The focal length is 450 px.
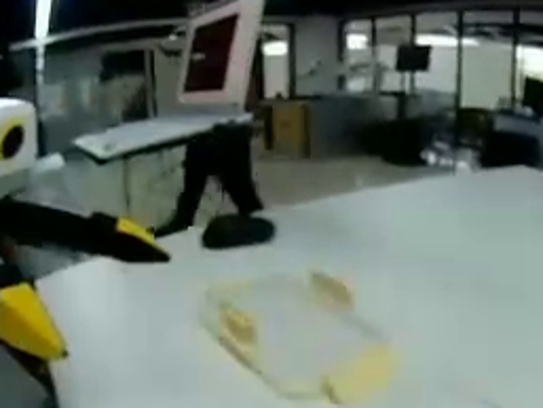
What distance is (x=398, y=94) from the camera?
533.7cm

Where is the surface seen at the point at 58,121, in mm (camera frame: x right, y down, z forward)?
(-2756, -1211, 5339)

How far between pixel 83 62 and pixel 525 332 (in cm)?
605.3

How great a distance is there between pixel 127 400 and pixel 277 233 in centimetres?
36.6

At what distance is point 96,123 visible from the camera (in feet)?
17.897

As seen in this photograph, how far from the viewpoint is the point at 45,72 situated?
5.239m

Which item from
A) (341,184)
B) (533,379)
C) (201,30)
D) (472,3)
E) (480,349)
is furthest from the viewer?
(472,3)

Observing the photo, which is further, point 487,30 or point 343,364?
point 487,30

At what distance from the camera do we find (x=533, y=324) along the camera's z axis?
0.355 meters

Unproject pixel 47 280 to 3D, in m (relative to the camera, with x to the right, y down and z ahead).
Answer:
(-0.305, 0.084, 0.549)

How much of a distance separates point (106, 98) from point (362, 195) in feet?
17.718

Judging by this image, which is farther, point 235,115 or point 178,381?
point 235,115

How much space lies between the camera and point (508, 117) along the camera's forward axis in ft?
13.268

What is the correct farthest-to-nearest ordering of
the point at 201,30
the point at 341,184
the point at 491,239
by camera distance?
the point at 341,184 → the point at 201,30 → the point at 491,239

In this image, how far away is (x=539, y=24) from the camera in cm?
458.8

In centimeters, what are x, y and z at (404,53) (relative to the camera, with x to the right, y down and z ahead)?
(139.3, -173.9, 467.3)

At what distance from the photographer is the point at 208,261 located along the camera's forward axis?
0.554 m

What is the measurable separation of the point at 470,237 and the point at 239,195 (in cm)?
54.5

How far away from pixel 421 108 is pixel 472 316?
5.468 metres

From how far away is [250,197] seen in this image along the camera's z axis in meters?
0.992

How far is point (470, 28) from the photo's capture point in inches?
205.22

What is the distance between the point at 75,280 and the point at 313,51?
19.154 feet

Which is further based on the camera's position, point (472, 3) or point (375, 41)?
point (375, 41)
